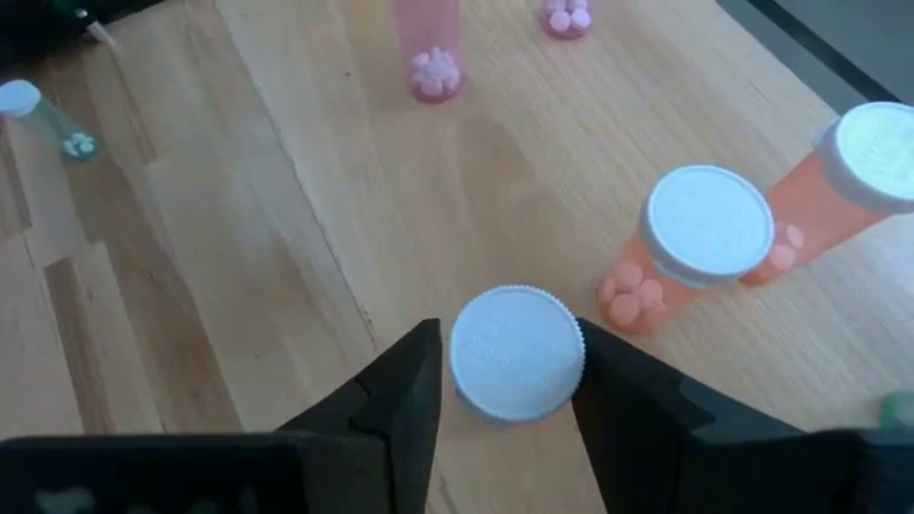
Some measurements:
how wide the pink bottle is, in centimeters? 2.6 cm
What's the distance from my viewpoint to the pink bottle, in centimeters? 8.7 cm
